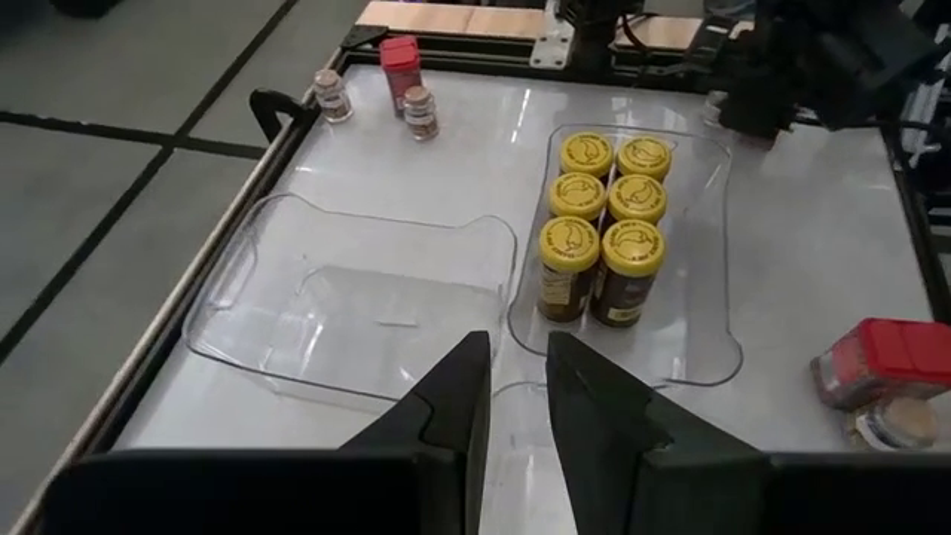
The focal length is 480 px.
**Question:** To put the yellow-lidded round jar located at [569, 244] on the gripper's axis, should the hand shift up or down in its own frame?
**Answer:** Down.

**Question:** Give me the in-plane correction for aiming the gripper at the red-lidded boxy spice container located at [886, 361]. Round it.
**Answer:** Right by 11in and down by 5in.

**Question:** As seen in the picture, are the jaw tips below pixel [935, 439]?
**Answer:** No.

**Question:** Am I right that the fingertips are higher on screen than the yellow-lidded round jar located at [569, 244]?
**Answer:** No.

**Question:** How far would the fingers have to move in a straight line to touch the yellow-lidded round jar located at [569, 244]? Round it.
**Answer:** About 11in.

